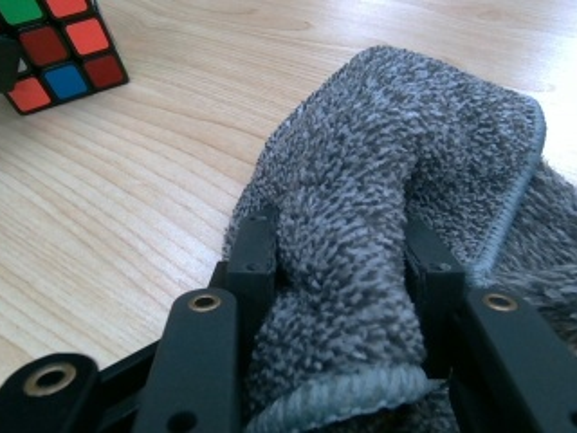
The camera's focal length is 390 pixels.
**Question:** At what distance from the camera does the grey terry cloth located at [457, 136] appear? I need it in inches.
**Answer:** Approximately 3.7 inches.

**Question:** From where this photo was taken, how far away is the cube located at [51, 46]? I need it in inches.
**Answer:** Approximately 7.1 inches.

**Question:** What's the camera's distance to the point at [186, 235]? I need it in inches.
**Answer:** Approximately 5.7 inches.

**Question:** how far away is the point at [549, 73] from the camera in this shot
I need it in inches.
**Answer:** Approximately 7.4 inches.

**Question:** In this picture, how far from the camera is the point at [67, 332]? I need it in inches.
**Answer:** Approximately 4.9 inches.

